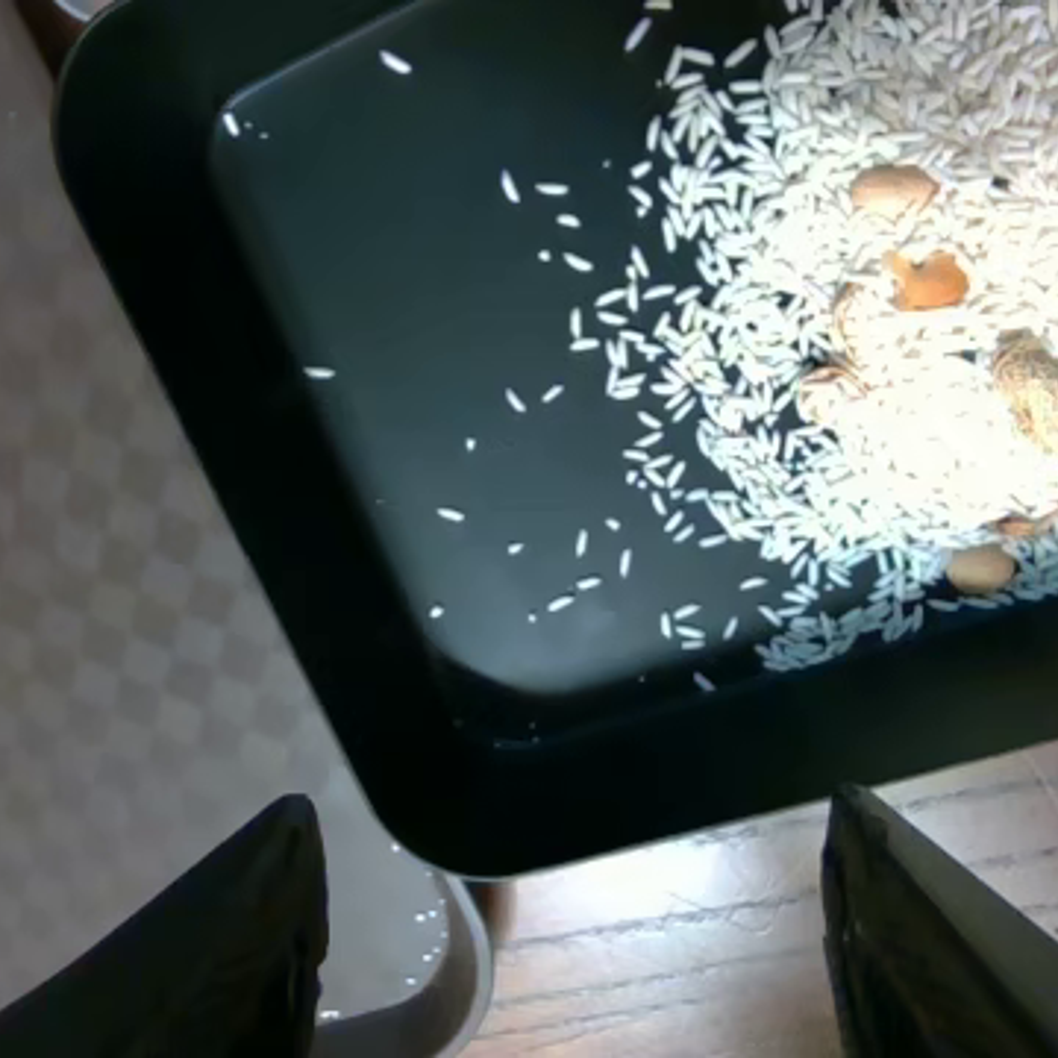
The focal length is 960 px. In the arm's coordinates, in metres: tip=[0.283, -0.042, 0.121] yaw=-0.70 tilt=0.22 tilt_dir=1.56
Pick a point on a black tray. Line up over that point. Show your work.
Black tray: at (324, 245)
Where the gripper would land: (638, 530)
Error right in the image ≈ -0.072 m
Error up in the image ≈ 0.064 m
Image right, in the arm's axes = (cos(yaw), sin(yaw)) = (cos(-0.70), sin(-0.70)) = (0.765, -0.644)
Image up, in the arm's axes = (-sin(yaw), cos(yaw)) = (0.644, 0.765)
Move = error right · image right + error up · image up = -0.072 · (0.765, -0.644) + 0.064 · (0.644, 0.765) = (-0.014, 0.095) m
New position = tip + move = (0.283, -0.042) + (-0.014, 0.095) = (0.269, 0.053) m
Length of the move = √((-0.014)² + 0.095²) = 0.096 m
Already lined up (within 0.02 m)? 0.096 ≥ 0.02, so no
